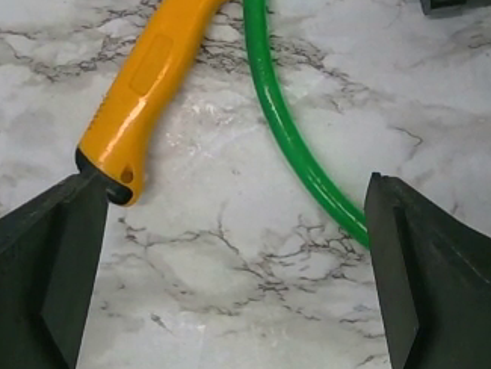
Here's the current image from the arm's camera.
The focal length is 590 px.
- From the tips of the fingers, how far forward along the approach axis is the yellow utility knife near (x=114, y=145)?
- 9.3 cm
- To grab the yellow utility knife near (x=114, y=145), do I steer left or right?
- left
